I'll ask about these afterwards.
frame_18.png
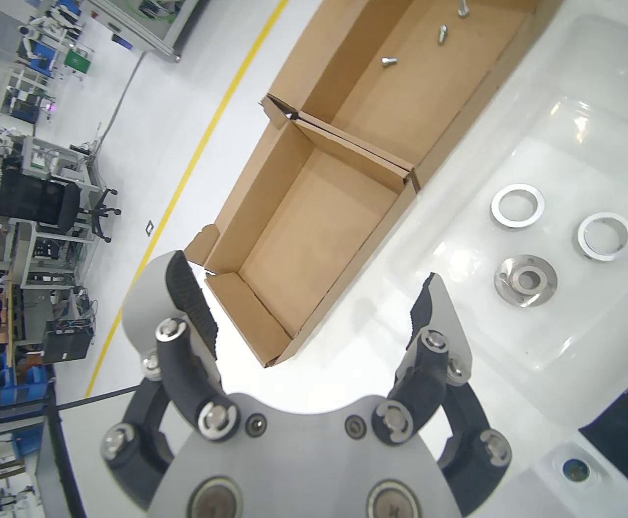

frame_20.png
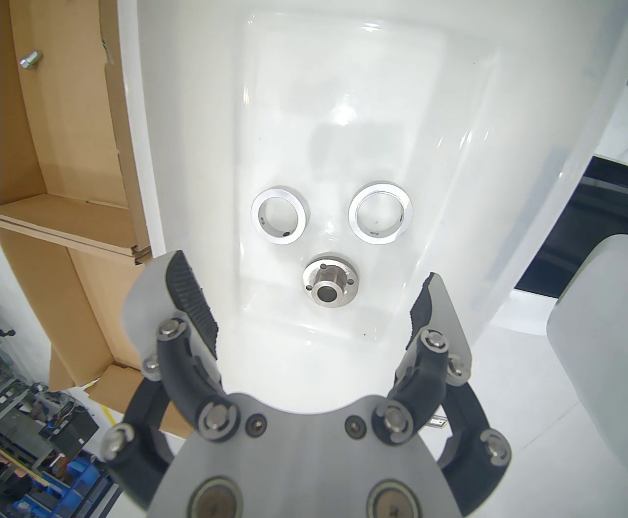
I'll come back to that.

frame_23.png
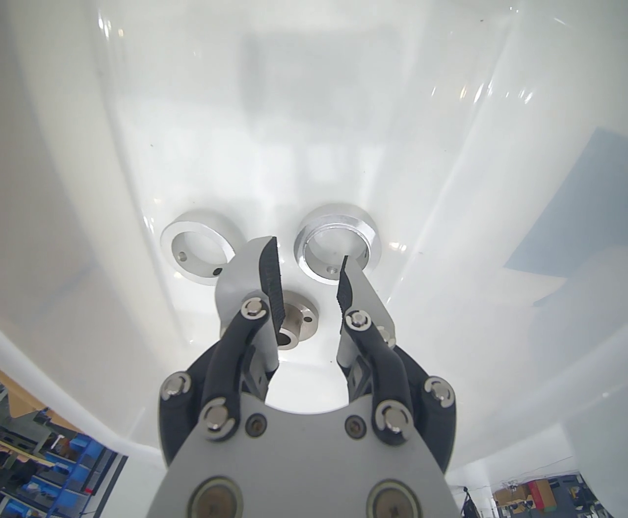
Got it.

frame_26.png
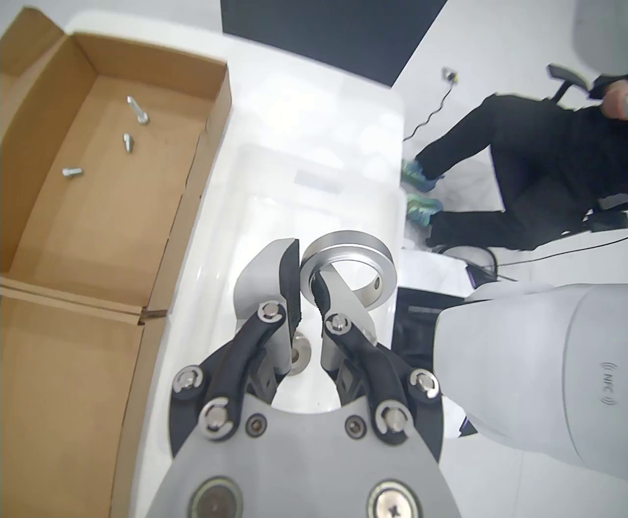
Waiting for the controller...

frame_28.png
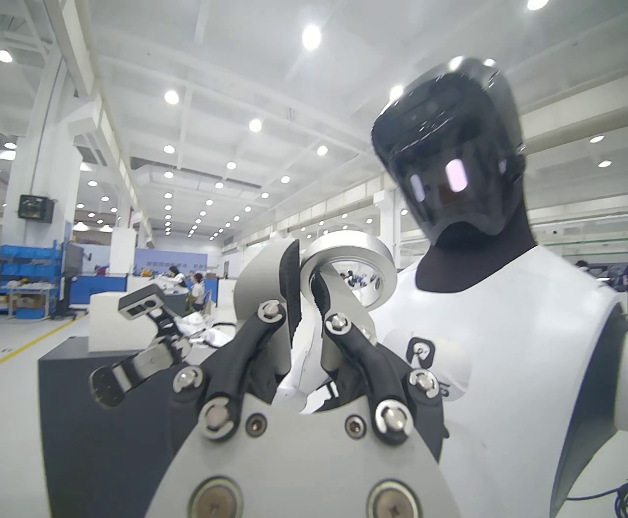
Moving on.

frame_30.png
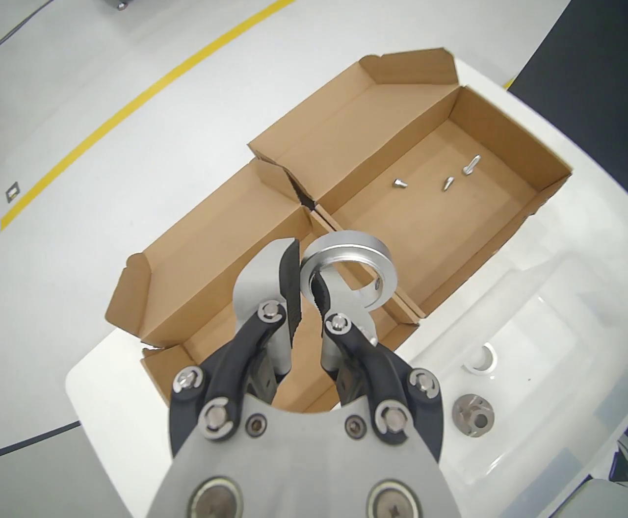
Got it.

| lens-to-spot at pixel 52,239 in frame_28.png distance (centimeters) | 431.9 |
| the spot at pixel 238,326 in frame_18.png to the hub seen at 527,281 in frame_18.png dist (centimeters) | 37.8 |
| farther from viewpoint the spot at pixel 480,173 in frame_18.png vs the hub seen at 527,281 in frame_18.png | spot at pixel 480,173 in frame_18.png |
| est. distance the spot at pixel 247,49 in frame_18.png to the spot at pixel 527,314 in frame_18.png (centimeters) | 235.7 |
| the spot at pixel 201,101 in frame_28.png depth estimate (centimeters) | 480.0 |
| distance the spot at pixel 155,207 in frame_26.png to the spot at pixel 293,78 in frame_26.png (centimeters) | 30.6 |
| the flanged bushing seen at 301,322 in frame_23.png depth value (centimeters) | 17.9 |
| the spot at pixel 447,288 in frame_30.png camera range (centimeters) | 31.9 |
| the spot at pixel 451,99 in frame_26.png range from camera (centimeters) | 150.5 |
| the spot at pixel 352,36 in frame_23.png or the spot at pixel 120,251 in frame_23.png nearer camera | spot at pixel 352,36 in frame_23.png |
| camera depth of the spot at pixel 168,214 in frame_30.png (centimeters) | 126.7 |
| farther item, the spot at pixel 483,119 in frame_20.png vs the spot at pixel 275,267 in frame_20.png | spot at pixel 275,267 in frame_20.png |
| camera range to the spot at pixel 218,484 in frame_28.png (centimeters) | 4.9 |
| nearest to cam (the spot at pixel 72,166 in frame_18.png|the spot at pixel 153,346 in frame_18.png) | spot at pixel 153,346 in frame_18.png |
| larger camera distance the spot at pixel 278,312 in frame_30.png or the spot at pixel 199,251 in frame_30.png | spot at pixel 199,251 in frame_30.png |
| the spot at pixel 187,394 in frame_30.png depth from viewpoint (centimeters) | 6.8 |
